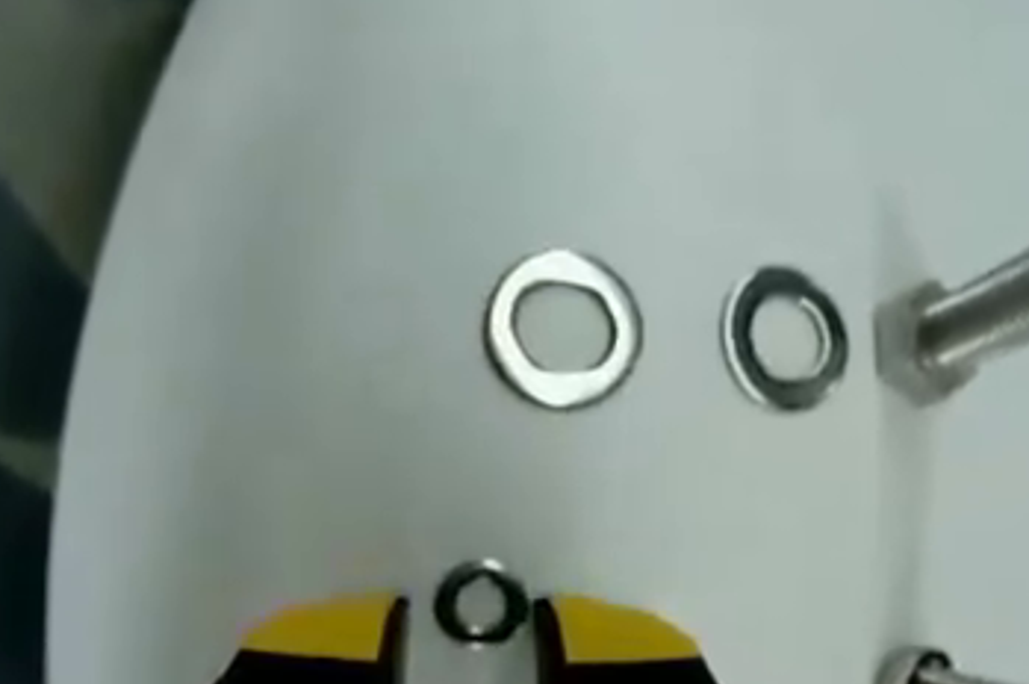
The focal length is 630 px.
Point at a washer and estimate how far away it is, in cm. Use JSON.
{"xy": [552, 269], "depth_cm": 13.9}
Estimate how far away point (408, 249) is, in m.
0.142
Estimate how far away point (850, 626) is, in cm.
11.4
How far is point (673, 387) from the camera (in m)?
0.132
